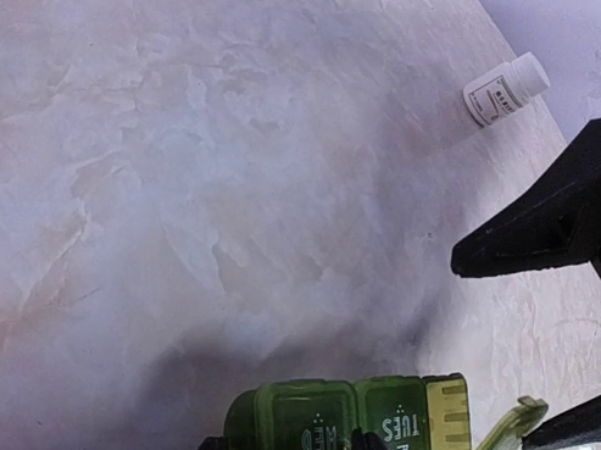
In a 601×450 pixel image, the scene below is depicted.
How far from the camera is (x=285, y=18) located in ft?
0.606

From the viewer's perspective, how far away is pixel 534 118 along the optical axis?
1.372ft

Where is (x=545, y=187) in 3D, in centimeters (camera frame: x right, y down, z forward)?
(8.3, -1.3, 12.9)

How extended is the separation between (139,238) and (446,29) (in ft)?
1.073

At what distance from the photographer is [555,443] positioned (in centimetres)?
9.8

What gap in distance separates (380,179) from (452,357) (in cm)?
8.3

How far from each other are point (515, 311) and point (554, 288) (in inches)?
3.40

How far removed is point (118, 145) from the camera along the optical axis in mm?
112

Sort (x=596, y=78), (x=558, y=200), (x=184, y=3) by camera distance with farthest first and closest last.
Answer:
(x=596, y=78) > (x=184, y=3) > (x=558, y=200)

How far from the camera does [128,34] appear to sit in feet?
0.416

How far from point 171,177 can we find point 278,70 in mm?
74

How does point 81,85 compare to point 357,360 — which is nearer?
point 81,85

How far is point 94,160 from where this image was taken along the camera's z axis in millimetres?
106

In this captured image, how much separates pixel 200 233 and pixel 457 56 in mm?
290

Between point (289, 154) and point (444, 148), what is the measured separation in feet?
0.394

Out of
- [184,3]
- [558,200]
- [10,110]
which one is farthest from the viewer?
[184,3]

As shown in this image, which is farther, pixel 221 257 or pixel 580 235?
pixel 580 235

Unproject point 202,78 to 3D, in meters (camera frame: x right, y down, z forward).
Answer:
(-0.033, -0.051, 0.141)

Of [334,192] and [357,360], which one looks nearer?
[357,360]

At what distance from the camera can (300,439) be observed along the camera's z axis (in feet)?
0.285

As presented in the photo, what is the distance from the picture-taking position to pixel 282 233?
0.453 feet

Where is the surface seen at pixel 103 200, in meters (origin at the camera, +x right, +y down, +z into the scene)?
(-0.051, -0.007, 0.104)

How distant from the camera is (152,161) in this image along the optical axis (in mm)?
117
